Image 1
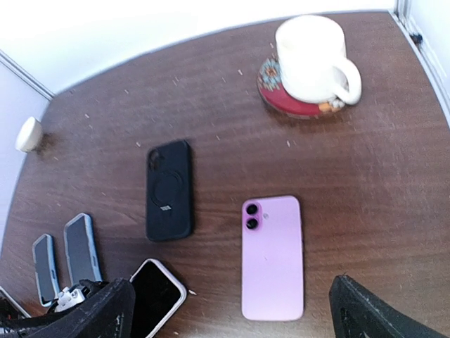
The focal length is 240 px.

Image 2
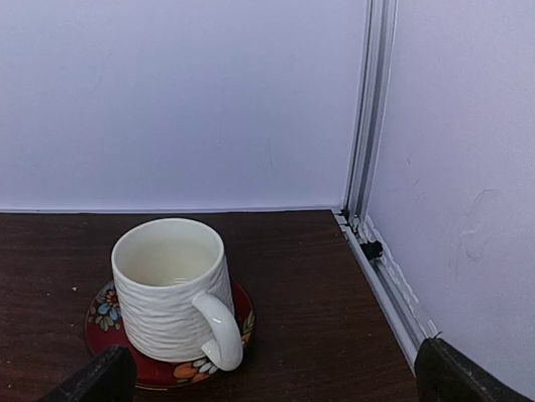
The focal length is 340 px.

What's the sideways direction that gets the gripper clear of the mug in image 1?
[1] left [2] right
[1] left
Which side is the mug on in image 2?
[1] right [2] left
[2] left
